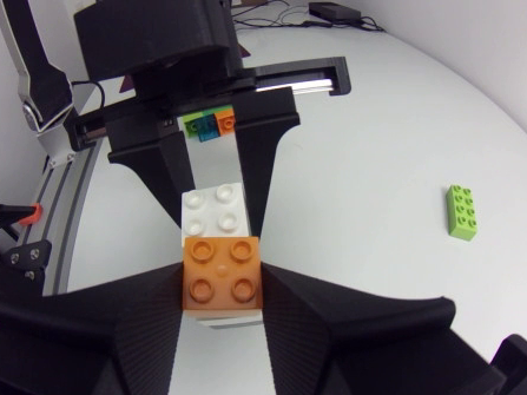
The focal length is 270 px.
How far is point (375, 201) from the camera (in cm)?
26.7
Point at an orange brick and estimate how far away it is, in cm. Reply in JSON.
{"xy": [222, 288], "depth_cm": 10.0}
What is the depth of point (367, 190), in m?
0.28
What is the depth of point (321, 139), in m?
0.35
